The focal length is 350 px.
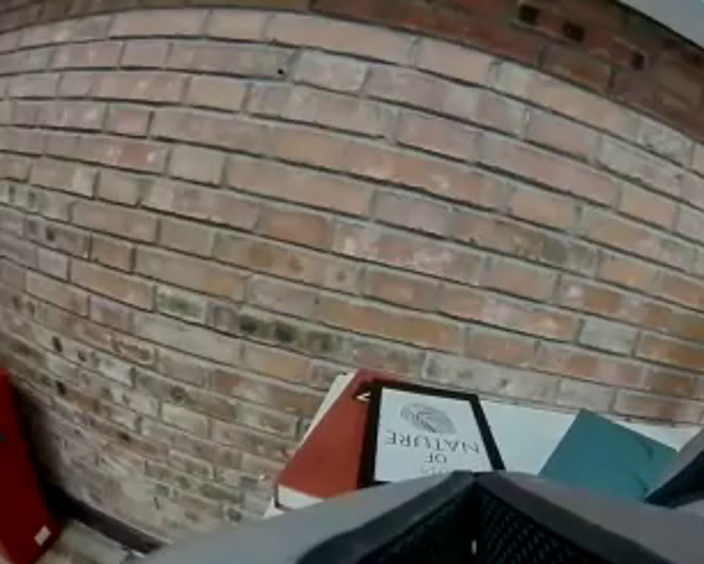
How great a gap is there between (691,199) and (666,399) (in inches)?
15.42

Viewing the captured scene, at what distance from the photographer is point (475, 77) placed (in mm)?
456

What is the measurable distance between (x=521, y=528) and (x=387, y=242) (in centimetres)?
48.1

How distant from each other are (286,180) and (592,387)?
0.62 m

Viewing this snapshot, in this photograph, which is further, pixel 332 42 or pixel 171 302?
pixel 171 302

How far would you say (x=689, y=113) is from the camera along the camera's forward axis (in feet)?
1.22

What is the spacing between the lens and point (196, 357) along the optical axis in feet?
2.12

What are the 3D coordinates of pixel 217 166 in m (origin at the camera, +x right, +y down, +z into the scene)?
(-0.221, -0.183, 0.570)

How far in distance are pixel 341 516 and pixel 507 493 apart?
42mm

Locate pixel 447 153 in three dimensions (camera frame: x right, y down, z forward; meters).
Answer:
(0.132, -0.192, 0.485)

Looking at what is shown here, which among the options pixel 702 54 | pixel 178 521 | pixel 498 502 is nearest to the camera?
pixel 498 502

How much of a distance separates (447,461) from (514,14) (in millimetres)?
624

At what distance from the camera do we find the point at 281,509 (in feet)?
0.98

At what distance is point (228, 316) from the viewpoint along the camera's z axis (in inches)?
24.13

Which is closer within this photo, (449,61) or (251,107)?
(449,61)

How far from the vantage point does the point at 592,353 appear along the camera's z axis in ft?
1.59

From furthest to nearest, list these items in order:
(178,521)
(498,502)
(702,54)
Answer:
(178,521) → (702,54) → (498,502)

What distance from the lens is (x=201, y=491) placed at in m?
0.73

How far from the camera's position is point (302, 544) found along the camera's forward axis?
62 millimetres

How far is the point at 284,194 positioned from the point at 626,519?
1.839ft

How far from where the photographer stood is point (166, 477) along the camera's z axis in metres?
0.74

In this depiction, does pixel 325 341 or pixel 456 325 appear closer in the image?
pixel 456 325

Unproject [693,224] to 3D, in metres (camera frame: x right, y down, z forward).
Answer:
(0.562, -0.114, 0.401)
